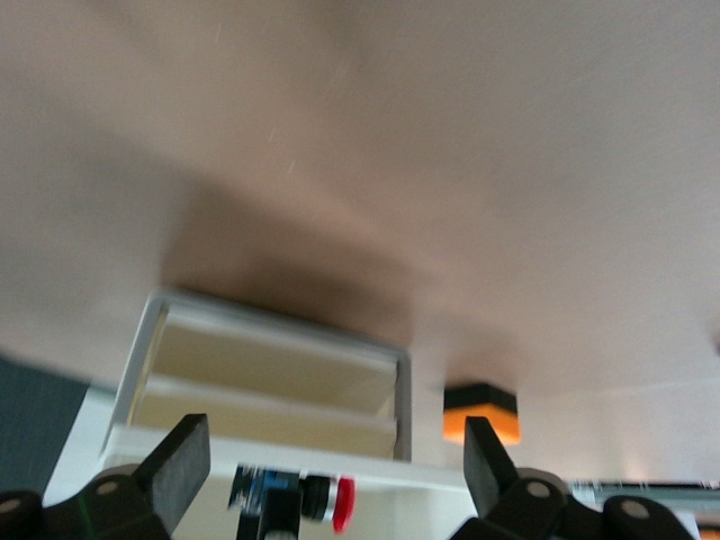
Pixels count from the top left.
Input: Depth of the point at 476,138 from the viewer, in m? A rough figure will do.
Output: 0.23m
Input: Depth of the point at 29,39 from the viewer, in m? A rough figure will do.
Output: 0.21m
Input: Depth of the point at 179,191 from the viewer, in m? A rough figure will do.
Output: 0.30m
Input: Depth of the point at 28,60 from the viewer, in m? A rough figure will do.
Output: 0.22m
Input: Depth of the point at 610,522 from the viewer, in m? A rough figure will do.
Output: 0.10m
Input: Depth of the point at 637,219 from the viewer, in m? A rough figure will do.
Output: 0.27m
